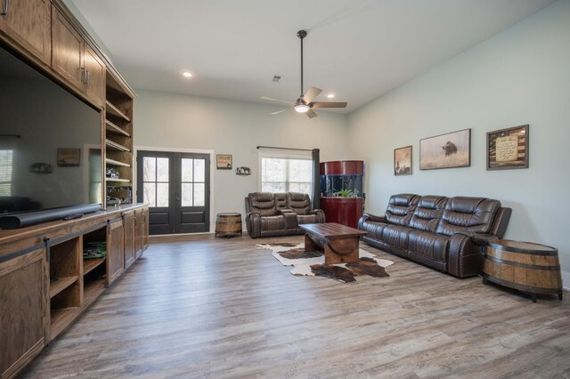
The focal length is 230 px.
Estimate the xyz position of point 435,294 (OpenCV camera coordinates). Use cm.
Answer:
(166, 116, 259)

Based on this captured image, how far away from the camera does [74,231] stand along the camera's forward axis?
1.90 m

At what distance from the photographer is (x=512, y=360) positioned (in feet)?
5.21

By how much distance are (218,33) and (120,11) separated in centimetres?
120

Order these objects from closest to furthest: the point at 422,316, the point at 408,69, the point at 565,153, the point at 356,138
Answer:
the point at 422,316, the point at 565,153, the point at 408,69, the point at 356,138

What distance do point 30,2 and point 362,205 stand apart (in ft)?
20.3

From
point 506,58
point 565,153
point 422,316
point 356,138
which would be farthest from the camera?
point 356,138

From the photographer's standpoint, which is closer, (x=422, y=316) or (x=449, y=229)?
(x=422, y=316)

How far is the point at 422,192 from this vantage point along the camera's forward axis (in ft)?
15.5

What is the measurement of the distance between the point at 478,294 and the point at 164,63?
5780 mm

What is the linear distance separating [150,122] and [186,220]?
8.11ft

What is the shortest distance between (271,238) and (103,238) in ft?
10.3

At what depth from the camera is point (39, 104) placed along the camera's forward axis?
1781mm

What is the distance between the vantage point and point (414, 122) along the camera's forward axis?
4.91 m

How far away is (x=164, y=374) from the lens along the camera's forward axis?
4.74ft

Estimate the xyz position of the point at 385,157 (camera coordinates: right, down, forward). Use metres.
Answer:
(2.46, -0.78, 5.75)

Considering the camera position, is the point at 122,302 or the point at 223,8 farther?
the point at 223,8

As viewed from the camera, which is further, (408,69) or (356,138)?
(356,138)

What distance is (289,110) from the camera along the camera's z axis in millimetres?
6555

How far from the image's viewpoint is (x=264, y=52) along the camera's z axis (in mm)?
3900

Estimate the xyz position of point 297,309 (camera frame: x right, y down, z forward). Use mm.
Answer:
(124, 1147, 2242)

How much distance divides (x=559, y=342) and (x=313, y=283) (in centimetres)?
204

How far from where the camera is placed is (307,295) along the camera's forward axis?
252 centimetres
